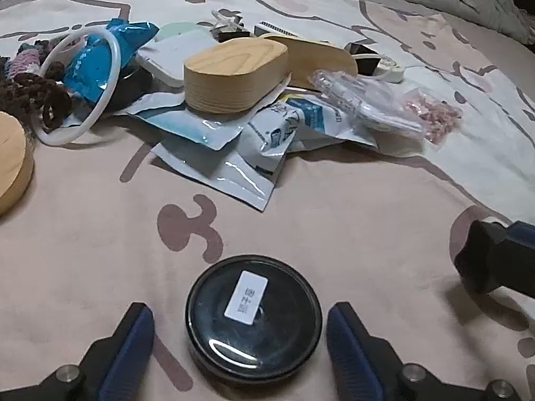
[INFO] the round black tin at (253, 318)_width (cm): 5
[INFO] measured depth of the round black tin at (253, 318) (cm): 11
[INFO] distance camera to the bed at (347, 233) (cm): 15
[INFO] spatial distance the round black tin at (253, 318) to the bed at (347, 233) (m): 0.07
